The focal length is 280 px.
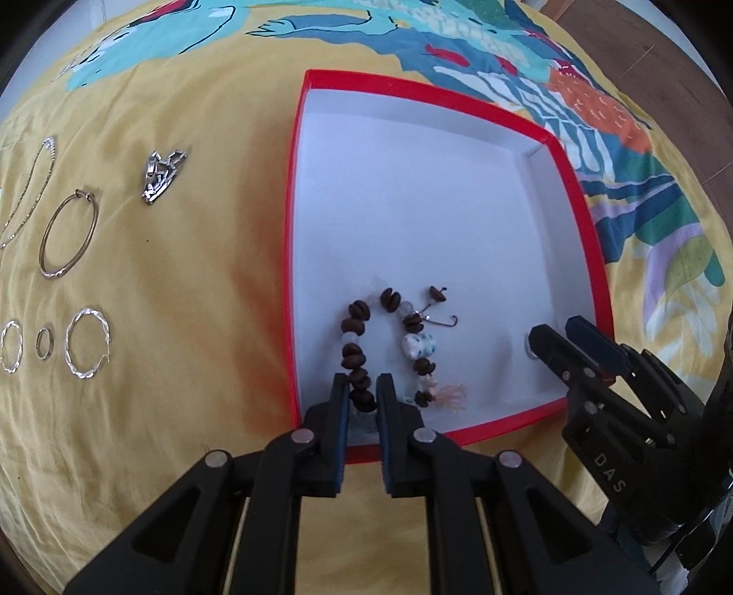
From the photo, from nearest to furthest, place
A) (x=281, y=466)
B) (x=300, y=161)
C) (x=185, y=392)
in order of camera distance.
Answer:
(x=281, y=466), (x=185, y=392), (x=300, y=161)

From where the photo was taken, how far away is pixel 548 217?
0.181 m

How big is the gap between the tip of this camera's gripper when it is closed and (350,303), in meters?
0.038

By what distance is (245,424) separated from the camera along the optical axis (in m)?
0.111

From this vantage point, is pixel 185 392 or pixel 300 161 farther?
pixel 300 161

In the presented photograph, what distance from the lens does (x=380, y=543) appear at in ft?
0.353

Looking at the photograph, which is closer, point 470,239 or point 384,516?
point 384,516

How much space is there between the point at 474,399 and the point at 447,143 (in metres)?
0.177

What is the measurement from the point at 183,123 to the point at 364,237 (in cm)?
16.6

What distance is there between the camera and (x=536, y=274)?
0.565 feet

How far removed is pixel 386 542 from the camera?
10.8cm

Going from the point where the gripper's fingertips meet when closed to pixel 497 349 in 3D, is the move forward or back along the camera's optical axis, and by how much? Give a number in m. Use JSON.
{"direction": "forward", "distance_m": 0.020}

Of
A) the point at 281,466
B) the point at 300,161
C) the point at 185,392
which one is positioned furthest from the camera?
the point at 300,161

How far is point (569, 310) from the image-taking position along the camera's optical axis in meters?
0.169

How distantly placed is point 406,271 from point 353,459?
96mm

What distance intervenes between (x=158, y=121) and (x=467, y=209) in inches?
9.56

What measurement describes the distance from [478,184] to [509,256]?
0.188ft

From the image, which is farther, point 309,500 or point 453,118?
point 453,118

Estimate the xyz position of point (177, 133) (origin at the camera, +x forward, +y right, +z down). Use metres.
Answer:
(0.139, -0.132, -0.125)

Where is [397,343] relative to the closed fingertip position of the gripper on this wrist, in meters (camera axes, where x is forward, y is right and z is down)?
(0.006, 0.017, -0.018)

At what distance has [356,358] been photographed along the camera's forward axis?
11.7cm

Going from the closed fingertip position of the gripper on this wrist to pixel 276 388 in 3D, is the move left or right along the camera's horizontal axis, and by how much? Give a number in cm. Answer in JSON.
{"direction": "left", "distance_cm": 3.8}

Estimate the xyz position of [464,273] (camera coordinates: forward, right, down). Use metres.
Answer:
(0.156, 0.059, -0.021)

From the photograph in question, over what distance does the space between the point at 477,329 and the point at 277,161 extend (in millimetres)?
152

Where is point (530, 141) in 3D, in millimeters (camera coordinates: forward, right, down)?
(175, 141, -141)

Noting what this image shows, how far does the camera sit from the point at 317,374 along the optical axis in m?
0.124

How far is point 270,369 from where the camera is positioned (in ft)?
0.393
